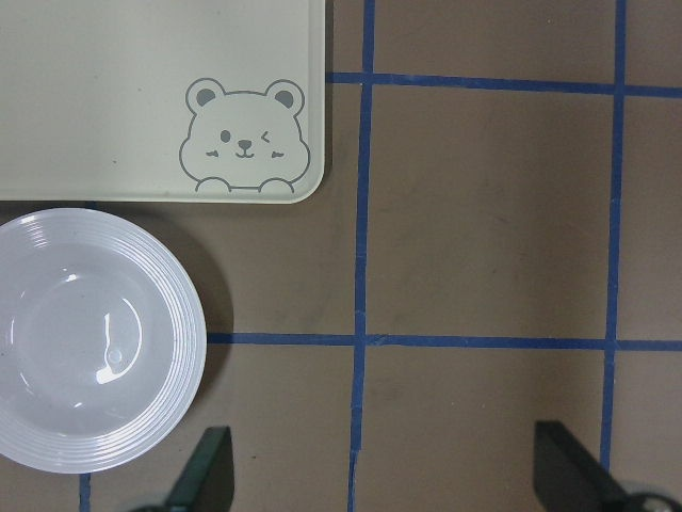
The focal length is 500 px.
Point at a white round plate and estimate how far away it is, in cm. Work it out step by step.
Position in the image: (102, 328)
Edges: (102, 212), (102, 468)
Size in pixels = 468 - 212 = 256 px
Real size ≈ 22.0 cm
Distance = focal length · real size / size in pixels = 500 · 22.0 / 256 = 43.0 cm
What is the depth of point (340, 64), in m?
0.449
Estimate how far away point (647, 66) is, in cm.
46.2
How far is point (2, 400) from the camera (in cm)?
42.3
